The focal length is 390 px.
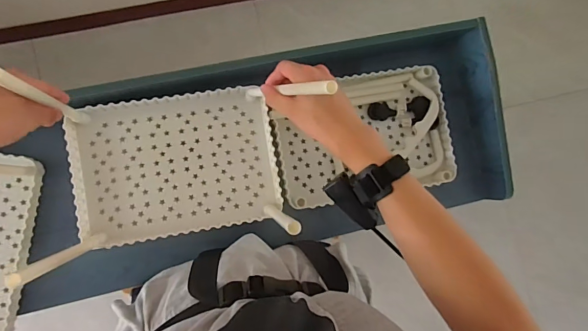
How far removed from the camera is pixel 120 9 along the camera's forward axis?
4.903 ft

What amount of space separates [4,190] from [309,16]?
51.32 inches

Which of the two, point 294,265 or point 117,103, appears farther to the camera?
point 117,103

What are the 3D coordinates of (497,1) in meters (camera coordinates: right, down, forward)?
(0.874, -0.706, 1.728)

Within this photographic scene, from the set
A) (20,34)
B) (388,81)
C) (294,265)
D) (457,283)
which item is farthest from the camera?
(20,34)

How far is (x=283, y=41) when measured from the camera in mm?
1550

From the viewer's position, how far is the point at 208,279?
0.44 meters

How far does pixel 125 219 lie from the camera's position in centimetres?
57.3

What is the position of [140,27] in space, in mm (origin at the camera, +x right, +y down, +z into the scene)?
(-602, -539, 1510)

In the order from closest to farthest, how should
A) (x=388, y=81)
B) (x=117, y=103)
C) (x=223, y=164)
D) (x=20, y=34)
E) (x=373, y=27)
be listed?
(x=117, y=103)
(x=223, y=164)
(x=388, y=81)
(x=20, y=34)
(x=373, y=27)

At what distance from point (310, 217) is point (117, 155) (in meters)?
0.31

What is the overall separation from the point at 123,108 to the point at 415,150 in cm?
48.2

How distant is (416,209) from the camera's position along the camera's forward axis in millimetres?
412

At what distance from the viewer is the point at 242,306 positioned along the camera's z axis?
37.2cm

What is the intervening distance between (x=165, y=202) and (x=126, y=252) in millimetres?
109

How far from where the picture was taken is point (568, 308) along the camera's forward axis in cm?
183.5

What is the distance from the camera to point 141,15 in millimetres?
1518

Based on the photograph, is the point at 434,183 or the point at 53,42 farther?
the point at 53,42

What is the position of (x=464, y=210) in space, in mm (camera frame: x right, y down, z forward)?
(661, 175, 1572)

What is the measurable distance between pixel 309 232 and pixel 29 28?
1.37m

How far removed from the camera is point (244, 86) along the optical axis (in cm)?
58.1

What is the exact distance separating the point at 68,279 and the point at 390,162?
499 millimetres
